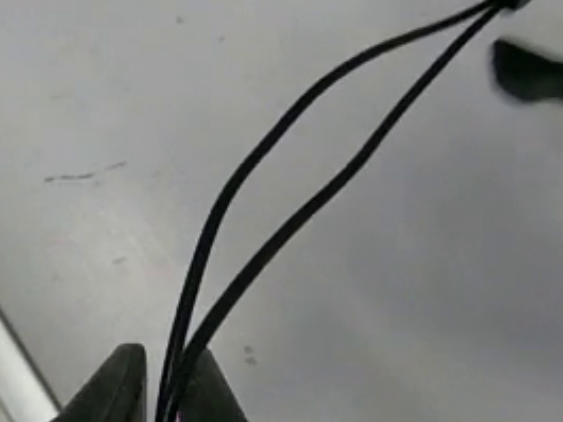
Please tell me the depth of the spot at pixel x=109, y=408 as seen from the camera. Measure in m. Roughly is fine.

0.11 metres from the camera.

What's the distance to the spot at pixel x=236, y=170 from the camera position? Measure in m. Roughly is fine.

It's about 0.41 metres away.

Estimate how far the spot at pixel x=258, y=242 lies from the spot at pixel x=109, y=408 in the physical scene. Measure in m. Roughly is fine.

Best guess: 0.30 metres.

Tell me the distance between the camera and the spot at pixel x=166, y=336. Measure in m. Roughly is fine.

It's roughly 0.38 metres from the lens.

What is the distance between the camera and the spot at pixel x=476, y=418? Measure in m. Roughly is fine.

The depth is 0.38 metres.

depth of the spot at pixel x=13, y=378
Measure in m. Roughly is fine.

Depth: 0.37 metres.

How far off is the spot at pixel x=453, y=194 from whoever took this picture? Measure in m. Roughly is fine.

About 0.42 metres.

